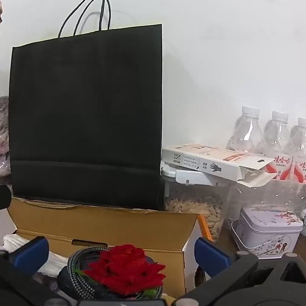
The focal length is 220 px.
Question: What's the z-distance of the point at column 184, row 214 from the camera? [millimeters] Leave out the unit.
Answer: 302

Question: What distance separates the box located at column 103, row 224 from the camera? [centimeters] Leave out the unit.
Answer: 30.9

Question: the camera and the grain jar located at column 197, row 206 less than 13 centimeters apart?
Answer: No

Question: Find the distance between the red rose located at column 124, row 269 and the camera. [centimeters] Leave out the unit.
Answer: 14.8

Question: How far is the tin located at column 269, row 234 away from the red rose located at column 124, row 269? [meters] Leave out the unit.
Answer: 0.246

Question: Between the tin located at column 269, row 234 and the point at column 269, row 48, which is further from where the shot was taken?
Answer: point at column 269, row 48

